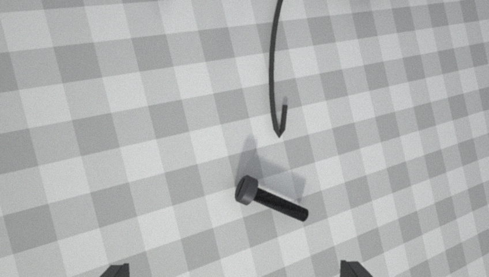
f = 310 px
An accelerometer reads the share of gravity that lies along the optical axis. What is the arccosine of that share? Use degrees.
20
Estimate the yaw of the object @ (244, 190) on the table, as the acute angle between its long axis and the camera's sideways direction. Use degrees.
24
